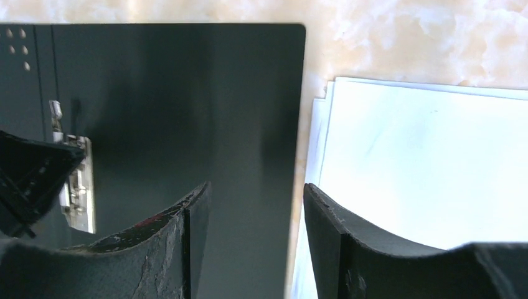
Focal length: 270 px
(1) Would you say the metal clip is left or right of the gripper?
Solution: left
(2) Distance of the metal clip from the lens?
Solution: around 274 millimeters
